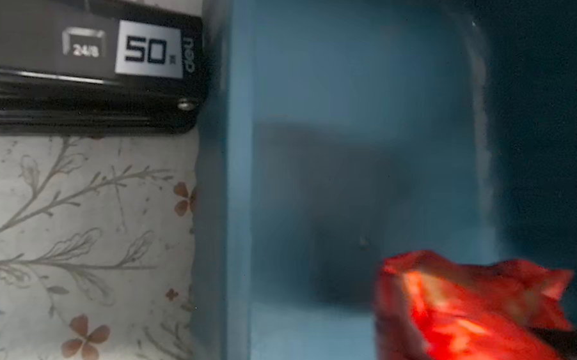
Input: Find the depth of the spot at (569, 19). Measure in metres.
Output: About 0.185 metres.
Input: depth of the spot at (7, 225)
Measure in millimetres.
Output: 125 millimetres or so.
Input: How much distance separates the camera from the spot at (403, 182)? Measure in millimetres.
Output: The depth is 186 millimetres.
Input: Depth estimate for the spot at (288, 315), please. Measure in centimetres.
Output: Around 15.9 centimetres.
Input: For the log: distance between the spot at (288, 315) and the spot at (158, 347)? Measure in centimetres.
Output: About 4.7 centimetres.
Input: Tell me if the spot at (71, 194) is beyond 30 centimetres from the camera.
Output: No
